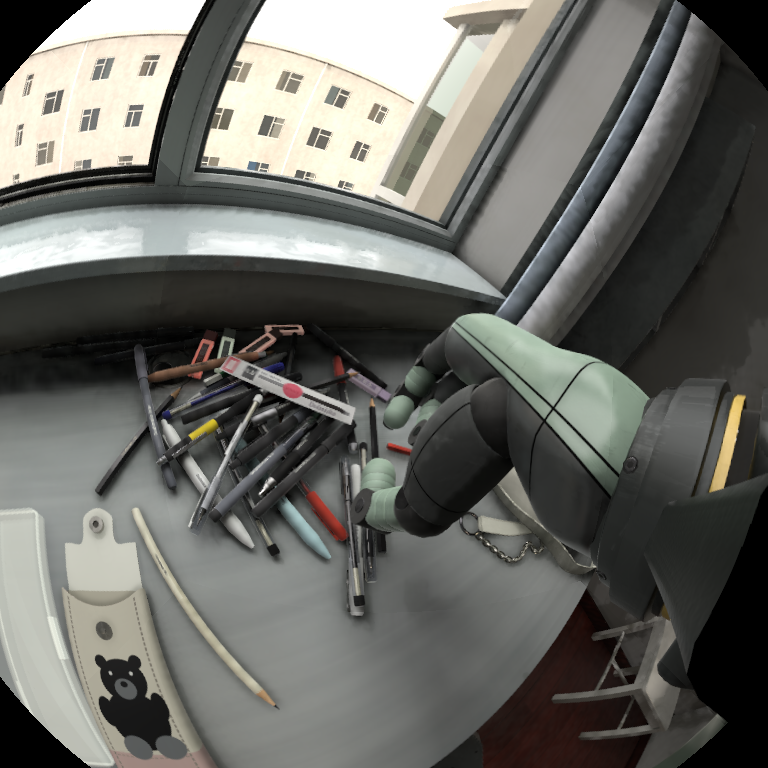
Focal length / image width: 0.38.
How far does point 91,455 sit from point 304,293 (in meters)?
0.300

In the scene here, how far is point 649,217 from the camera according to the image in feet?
1.277

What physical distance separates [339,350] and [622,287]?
64.9 centimetres

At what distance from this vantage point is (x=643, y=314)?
18.07 inches

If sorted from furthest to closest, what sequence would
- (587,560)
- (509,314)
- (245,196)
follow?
(509,314), (245,196), (587,560)

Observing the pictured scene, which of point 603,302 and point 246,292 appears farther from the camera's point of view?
point 603,302

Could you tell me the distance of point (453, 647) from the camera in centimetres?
16.6

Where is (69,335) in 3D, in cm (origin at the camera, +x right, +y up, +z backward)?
(-36.0, 5.6, -18.9)

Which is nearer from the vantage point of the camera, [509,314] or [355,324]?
[355,324]

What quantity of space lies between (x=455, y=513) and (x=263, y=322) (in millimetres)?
331

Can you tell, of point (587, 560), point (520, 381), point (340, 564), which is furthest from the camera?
point (587, 560)

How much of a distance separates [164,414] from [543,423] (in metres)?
0.274

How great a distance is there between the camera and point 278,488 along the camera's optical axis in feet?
0.664

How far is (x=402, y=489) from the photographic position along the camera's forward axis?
12.1cm

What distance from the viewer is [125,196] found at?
0.744 ft

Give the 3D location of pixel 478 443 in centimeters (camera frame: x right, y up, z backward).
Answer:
(3.0, -1.9, -8.7)

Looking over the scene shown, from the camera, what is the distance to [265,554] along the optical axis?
0.581 feet

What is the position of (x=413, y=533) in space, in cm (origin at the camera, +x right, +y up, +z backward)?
(1.3, -6.4, -11.3)

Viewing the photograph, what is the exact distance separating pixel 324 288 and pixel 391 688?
16.59 inches

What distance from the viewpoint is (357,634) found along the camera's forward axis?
0.157m

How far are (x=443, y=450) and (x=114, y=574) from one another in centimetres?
23.4

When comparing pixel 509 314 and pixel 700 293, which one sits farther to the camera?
pixel 700 293

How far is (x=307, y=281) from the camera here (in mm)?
335
